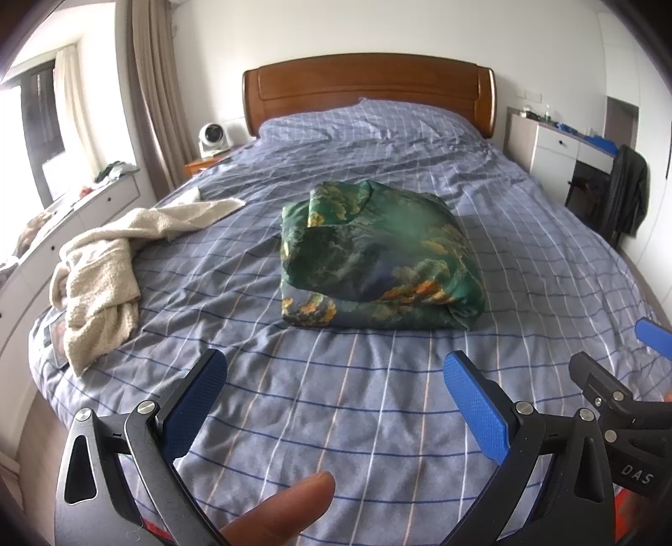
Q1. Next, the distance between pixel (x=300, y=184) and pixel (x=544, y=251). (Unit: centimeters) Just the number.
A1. 66.3

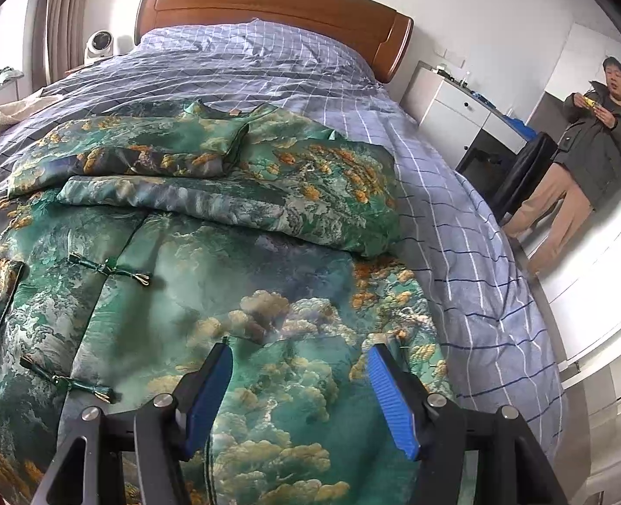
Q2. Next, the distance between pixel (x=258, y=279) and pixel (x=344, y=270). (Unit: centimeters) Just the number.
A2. 7.9

